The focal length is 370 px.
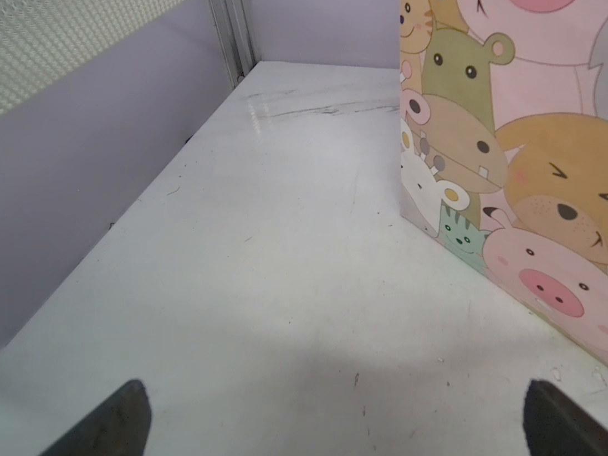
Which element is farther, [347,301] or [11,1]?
[347,301]

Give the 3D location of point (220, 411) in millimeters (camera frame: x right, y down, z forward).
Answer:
(-39, 82, 195)

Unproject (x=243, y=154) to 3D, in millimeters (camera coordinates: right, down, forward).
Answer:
(-51, -61, 328)

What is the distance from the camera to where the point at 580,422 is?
0.247ft

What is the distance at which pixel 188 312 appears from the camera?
23.5 centimetres

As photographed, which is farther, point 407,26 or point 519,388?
point 519,388

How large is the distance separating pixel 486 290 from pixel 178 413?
173 millimetres

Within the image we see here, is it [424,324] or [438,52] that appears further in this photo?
[424,324]

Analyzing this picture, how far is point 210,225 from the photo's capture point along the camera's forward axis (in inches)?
11.00

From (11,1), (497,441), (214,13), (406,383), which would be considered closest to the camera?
(11,1)

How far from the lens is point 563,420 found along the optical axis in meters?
0.078

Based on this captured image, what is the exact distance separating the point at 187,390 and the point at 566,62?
21.1 cm

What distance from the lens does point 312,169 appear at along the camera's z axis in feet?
0.985

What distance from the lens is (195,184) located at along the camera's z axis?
31.1 cm

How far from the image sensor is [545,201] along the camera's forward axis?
0.137 meters

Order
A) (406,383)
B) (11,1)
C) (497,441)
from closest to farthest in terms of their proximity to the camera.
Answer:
(11,1)
(497,441)
(406,383)

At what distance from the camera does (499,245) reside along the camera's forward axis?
17.5cm

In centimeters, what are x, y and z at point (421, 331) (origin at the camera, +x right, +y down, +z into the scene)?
(6.4, 5.1, 20.1)

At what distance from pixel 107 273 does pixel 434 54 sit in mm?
237

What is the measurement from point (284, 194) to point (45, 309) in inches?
6.46

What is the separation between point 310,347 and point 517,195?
0.126 meters

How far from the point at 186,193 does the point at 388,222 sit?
0.161 metres

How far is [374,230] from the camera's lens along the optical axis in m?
0.251
